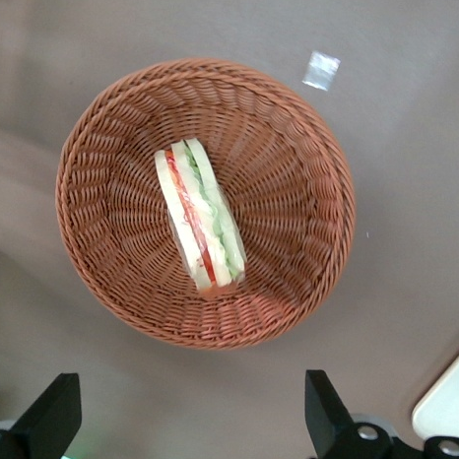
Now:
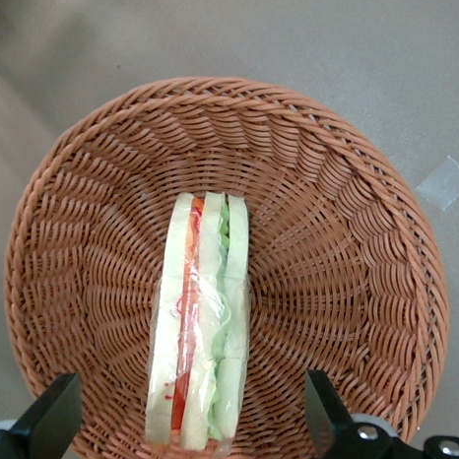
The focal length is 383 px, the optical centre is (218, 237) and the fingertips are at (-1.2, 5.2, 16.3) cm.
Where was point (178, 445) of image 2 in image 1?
[217, 286]
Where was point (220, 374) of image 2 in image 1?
[224, 242]
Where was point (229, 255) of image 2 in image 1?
[201, 177]
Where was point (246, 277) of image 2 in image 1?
[218, 185]
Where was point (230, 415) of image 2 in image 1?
[238, 259]
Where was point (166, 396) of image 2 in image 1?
[200, 265]
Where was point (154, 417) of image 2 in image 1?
[198, 277]
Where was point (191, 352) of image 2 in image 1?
[203, 238]
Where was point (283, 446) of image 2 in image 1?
[288, 281]
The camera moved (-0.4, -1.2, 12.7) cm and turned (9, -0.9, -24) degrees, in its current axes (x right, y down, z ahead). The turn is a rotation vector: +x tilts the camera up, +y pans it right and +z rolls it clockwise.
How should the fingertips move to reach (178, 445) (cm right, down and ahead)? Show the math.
In image 1: (217, 286)
Lens distortion: small
With the camera's turn undone = (217, 286) rotated by (-9, 0.9, 24) degrees = (190, 344)
Disparity in y = 344 - 445 = -101 px
Pixels from centre = 344 - 237 = 107 px
Depth = (focal length · move down - pixels from centre · move ahead) / disparity = (383 · (-1.2) - 107 · 12.7) / (-101) = (-459.6 - 1358.9) / (-101) = -1818.5 / (-101) = 18.0 cm
Right of the camera = (x - centre x) · depth / focal length = (178 - 218) · 18.0 / 383 = -1.9 cm
Down from the camera = (y - centre y) · depth / focal length = (445 - 237) · 18.0 / 383 = 9.8 cm
Offset = (right, down, depth) - fingertips = (-1.9, 9.8, 18.0) - (-1.2, 5.2, 16.3) = (-0.7, 4.6, 1.7) cm
Between the fingers? no
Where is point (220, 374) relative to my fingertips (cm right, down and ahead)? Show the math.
In image 1: (224, 242)
Lens distortion: small
With the camera's turn undone = (224, 242) rotated by (-9, 0.9, 24) degrees = (215, 304)
Disparity in y = 304 - 374 = -70 px
Pixels from centre = 304 - 237 = 67 px
Depth = (focal length · move down - pixels from centre · move ahead) / disparity = (383 · (-1.2) - 67 · 12.7) / (-70) = (-459.6 - 850.9) / (-70) = -1310.5 / (-70) = 18.7 cm
Right of the camera = (x - centre x) · depth / focal length = (220 - 218) · 18.7 / 383 = 0.1 cm
Down from the camera = (y - centre y) · depth / focal length = (374 - 237) · 18.7 / 383 = 6.7 cm
Offset = (right, down, depth) - fingertips = (0.1, 6.7, 18.7) - (-1.2, 5.2, 16.3) = (1.3, 1.5, 2.4) cm
Between the fingers? no
